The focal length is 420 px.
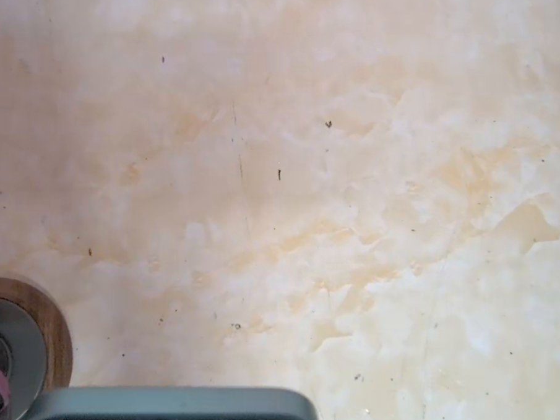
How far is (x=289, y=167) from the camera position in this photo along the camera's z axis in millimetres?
282

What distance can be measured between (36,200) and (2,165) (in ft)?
0.105

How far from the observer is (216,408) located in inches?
3.52

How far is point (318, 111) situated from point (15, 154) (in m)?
0.202

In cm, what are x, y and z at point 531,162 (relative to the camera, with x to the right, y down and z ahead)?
(16.5, -2.8, 31.5)

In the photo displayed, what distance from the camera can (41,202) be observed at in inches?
9.64

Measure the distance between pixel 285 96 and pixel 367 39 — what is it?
2.86 inches

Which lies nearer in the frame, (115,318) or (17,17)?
(115,318)

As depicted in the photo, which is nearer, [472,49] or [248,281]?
[248,281]

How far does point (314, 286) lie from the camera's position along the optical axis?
265mm

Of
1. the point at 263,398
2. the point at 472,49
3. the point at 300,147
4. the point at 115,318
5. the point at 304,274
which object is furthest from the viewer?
the point at 472,49

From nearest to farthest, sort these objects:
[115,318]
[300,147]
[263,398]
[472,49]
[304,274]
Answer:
[263,398], [115,318], [304,274], [300,147], [472,49]

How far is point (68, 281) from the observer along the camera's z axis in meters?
0.236

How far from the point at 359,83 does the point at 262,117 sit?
7.2 centimetres

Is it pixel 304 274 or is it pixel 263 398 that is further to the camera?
pixel 304 274

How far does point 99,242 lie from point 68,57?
0.401ft

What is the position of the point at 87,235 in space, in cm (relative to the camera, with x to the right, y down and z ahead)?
(-12.1, 1.5, 24.5)

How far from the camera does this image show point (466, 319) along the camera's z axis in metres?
0.278

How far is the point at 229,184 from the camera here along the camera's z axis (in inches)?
10.68

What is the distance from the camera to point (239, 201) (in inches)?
10.61

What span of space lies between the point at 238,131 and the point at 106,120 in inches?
3.45

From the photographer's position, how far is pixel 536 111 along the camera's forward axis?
12.82 inches

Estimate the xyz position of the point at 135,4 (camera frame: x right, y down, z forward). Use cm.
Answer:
(-10.3, -13.4, 29.1)
